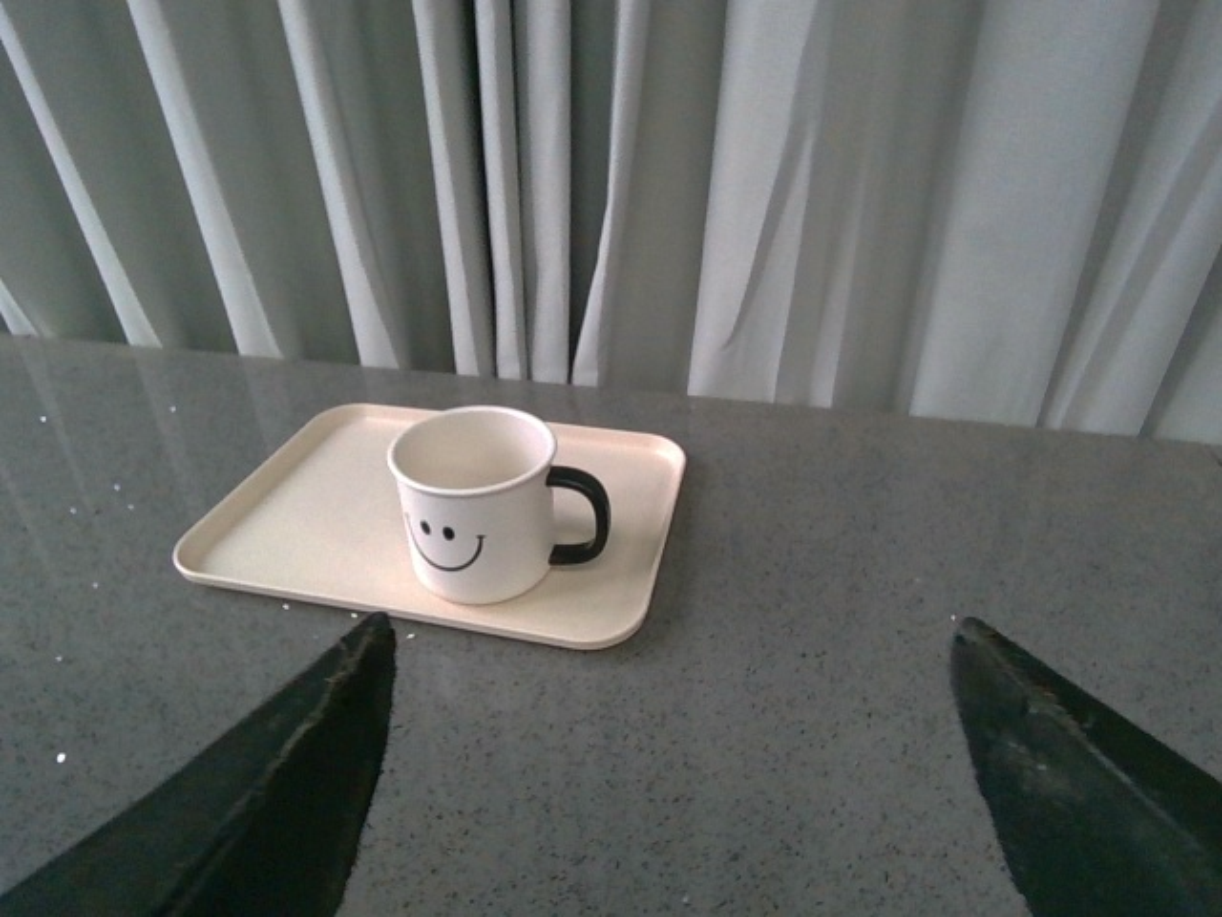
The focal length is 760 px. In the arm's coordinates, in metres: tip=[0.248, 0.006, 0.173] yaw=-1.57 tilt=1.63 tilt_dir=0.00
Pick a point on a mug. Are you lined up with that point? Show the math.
Mug: pixel (474, 505)
Spot straight below the gripper: below the picture
Offset right in the picture: about -0.080 m
Offset up in the picture: about 0.261 m
Picture right, in the arm's axes = (cos(yaw), sin(yaw)) = (cos(-1.57), sin(-1.57)) = (0.001, -1.000)
Picture up, in the arm's axes = (-sin(yaw), cos(yaw)) = (1.000, 0.001)
Move = offset right * picture right + offset up * picture up = -0.080 * (0.001, -1.000) + 0.261 * (1.000, 0.001) = (0.261, 0.080) m
Goal = tip + move = (0.248, 0.006) + (0.261, 0.080) = (0.509, 0.086) m
Length of the move = sqrt(0.261^2 + 0.080^2) = 0.273 m
Lined up (within 0.02 m)? 0.273 >= 0.02, so no
